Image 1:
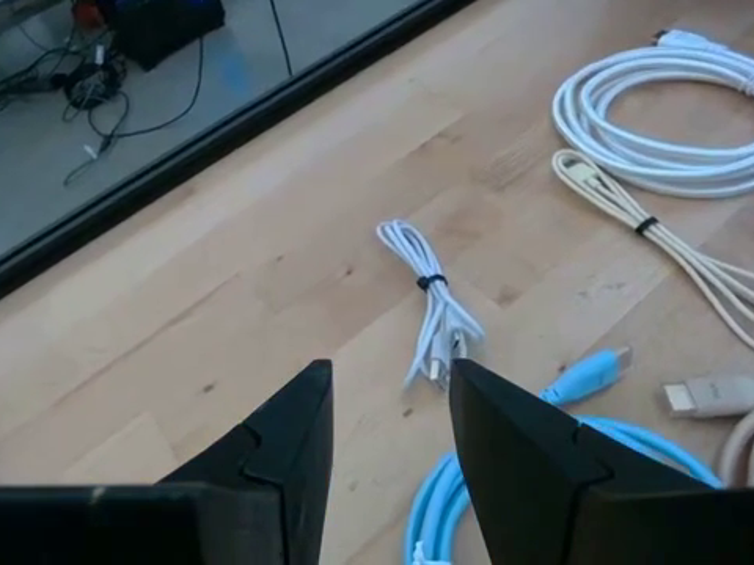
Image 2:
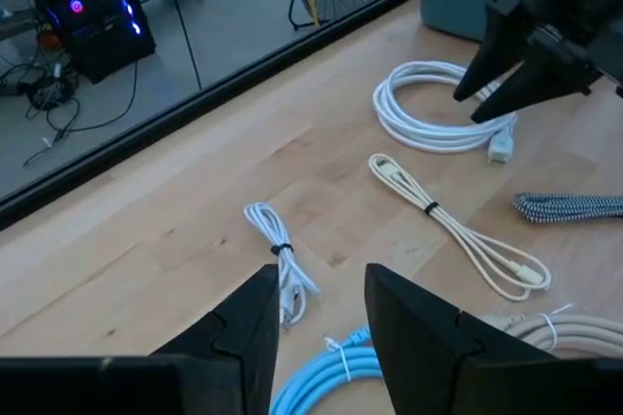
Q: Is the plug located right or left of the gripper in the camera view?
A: right
